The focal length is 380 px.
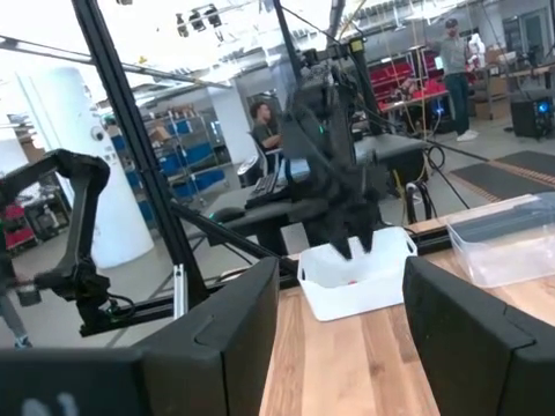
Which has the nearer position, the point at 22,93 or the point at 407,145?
the point at 407,145

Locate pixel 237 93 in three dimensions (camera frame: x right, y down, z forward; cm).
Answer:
(-51.9, -152.9, 504.1)

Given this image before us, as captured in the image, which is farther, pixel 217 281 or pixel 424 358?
pixel 217 281

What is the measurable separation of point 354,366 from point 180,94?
199.75 inches

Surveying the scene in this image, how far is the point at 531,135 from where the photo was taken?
441.2cm

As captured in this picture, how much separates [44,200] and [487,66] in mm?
5561

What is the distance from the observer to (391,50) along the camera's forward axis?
15.501 feet

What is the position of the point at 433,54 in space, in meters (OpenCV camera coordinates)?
(1.983, -1.951, 4.618)

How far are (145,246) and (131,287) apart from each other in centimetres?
84.2

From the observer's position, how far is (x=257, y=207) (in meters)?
1.257

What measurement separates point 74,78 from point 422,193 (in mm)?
3989

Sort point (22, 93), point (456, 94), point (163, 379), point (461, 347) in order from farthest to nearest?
1. point (456, 94)
2. point (22, 93)
3. point (461, 347)
4. point (163, 379)

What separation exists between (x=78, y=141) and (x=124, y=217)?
37.12 inches

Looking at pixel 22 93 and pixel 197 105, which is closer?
pixel 22 93

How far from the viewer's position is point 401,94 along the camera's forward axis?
15.862 ft

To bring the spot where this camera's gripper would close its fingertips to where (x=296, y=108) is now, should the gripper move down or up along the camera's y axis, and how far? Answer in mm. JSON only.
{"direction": "up", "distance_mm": 155}

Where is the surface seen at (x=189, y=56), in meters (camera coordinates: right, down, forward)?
(-1.100, -1.909, 4.796)

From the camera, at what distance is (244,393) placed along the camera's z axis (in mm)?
72

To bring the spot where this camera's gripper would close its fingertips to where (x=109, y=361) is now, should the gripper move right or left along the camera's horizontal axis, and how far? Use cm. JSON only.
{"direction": "left", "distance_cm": 3.5}

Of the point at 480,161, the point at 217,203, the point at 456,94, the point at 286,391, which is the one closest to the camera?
the point at 286,391

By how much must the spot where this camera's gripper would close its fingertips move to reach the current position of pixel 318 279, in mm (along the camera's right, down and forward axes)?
(59, 114, 588)

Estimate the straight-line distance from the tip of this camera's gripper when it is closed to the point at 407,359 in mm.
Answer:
427

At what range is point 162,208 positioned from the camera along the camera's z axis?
753 millimetres

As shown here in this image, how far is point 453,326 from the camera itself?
0.073 metres

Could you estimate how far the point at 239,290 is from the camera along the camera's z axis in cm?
8.2

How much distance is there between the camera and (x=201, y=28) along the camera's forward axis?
4.729 metres

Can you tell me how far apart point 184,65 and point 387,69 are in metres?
2.609
